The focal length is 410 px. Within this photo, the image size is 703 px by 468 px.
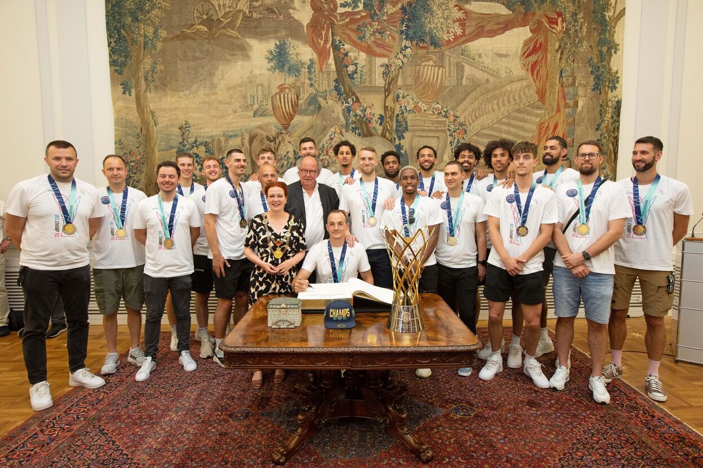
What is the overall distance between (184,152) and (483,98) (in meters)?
3.80

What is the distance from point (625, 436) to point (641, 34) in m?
5.11

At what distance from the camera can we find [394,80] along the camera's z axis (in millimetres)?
5121

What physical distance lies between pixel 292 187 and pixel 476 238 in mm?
1741

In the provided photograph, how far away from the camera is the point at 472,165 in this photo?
4.25 m

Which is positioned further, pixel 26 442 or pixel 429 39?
pixel 429 39

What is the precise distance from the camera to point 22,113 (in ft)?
16.6

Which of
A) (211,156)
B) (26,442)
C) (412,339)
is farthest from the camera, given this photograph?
(211,156)

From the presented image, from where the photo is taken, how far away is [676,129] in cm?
534

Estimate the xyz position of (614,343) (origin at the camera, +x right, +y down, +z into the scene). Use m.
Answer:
(2.28, 0.95, 3.53)

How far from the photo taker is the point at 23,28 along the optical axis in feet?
16.3

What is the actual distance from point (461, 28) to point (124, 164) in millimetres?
4189

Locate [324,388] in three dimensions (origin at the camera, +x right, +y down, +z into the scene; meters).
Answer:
(-0.17, 0.98, 2.57)

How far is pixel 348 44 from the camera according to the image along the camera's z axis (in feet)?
16.7

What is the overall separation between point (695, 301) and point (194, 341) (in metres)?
5.04

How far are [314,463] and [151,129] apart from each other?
174 inches

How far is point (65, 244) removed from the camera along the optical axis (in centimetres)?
309

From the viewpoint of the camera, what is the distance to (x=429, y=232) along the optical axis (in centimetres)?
341

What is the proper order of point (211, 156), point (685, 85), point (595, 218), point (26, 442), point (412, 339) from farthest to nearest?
point (685, 85) → point (211, 156) → point (595, 218) → point (26, 442) → point (412, 339)

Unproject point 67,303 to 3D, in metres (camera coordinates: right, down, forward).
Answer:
(-2.25, 0.55, 3.24)

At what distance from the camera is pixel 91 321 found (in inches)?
208

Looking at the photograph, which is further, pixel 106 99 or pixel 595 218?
pixel 106 99

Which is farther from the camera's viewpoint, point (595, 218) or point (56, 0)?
point (56, 0)
